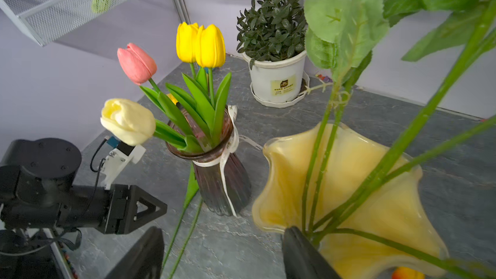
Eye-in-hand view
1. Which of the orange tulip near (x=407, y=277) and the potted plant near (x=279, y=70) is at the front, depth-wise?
Pretty sure it's the orange tulip.
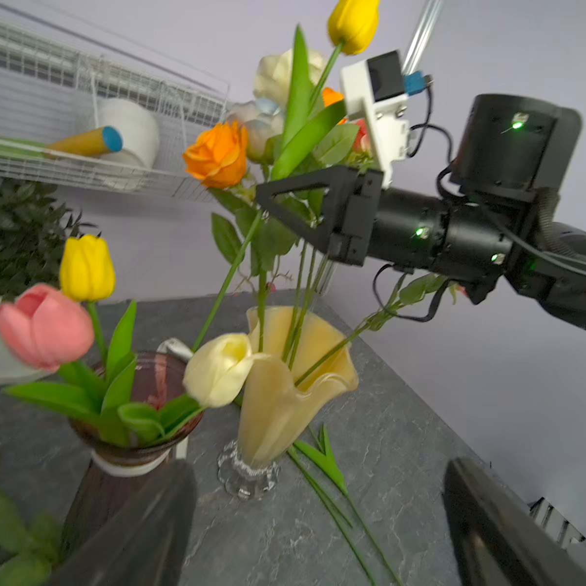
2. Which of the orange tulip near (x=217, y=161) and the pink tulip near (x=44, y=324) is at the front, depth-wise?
Pretty sure it's the pink tulip.
